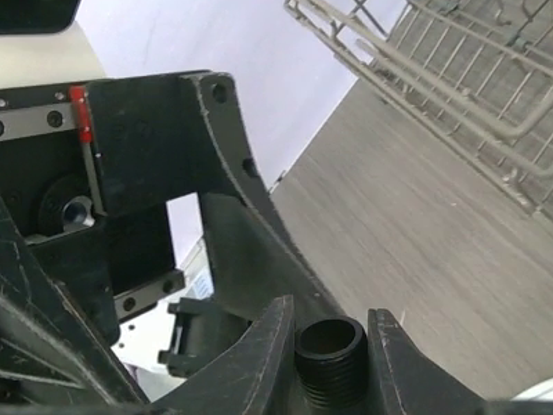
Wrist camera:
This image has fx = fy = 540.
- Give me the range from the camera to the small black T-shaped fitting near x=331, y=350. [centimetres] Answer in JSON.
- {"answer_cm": 14.1}
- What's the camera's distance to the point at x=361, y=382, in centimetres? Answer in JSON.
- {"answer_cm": 13.2}
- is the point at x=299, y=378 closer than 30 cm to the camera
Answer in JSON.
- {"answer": true}
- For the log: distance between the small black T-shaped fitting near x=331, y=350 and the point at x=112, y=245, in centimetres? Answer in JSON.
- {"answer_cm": 11.8}
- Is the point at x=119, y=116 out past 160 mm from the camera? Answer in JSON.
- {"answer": true}
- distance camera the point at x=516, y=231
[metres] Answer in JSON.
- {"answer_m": 0.446}
